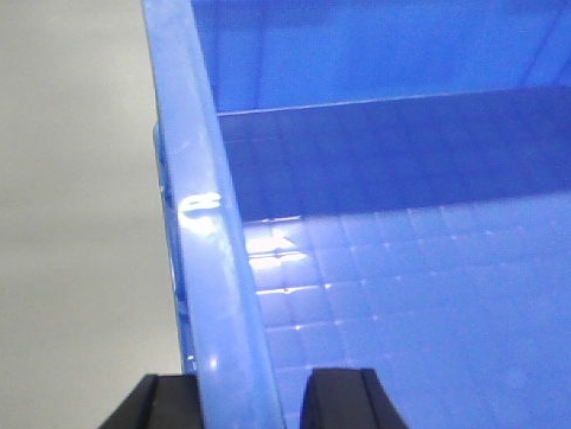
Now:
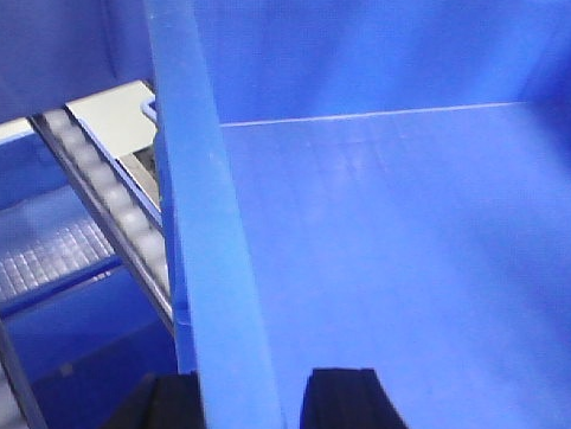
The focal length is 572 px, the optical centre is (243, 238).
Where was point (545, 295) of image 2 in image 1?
[548, 278]
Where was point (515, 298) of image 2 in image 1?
[519, 281]
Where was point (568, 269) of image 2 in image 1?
out of view
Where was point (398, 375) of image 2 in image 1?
[400, 357]
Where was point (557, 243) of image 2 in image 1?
[561, 226]
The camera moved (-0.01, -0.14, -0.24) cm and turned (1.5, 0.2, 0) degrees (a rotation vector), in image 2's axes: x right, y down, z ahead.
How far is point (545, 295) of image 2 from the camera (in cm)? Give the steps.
Match in image 1: (548, 278)
Lens distortion: small
Corrected for the turn = (548, 278) rotated by (-1.5, -0.2, 0) degrees = (546, 293)
Shift in y = 293 − 295 = -2 px, too small to triangulate
Estimated depth ≈ 32.4 cm
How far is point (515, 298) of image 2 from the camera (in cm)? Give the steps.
Match in image 1: (519, 281)
Lens distortion: small
Corrected for the turn = (519, 281) rotated by (-1.5, -0.2, 0) degrees = (517, 296)
Shift in x = 517 − 515 = 2 px, too small to triangulate
Estimated depth ≈ 32.2 cm
